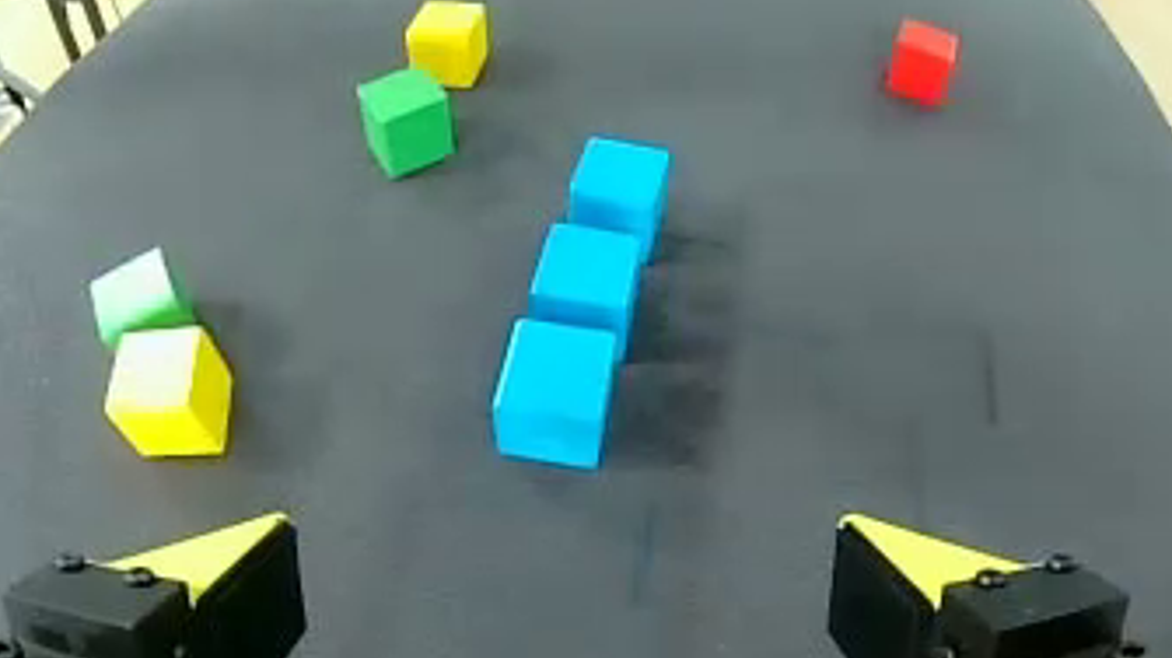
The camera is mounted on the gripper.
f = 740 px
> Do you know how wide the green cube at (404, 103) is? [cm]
3.5
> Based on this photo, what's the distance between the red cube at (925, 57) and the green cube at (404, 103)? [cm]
24.7
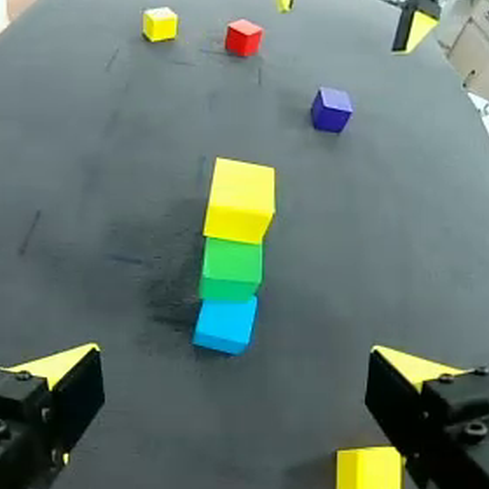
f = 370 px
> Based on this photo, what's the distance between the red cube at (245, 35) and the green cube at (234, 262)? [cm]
29.3
